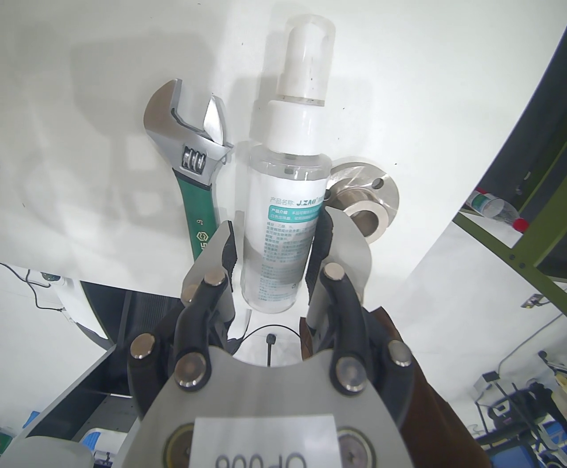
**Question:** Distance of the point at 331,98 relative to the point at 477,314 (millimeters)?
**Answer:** 1743 millimeters

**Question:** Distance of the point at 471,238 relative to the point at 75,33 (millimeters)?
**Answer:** 1303 millimeters

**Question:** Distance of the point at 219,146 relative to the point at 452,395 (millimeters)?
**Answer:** 2847 millimeters

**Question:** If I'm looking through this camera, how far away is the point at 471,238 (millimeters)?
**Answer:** 907 millimeters

